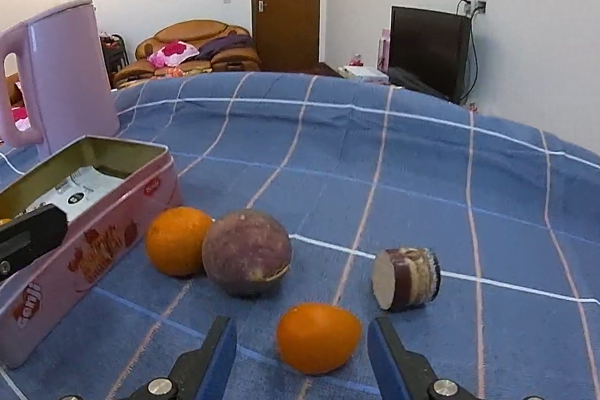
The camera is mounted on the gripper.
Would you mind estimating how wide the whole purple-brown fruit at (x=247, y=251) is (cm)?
4.6 cm
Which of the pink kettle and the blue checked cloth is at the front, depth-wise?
the blue checked cloth
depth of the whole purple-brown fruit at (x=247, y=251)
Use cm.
16.0 cm
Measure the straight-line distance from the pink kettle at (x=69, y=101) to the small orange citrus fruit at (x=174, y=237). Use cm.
31.3 cm
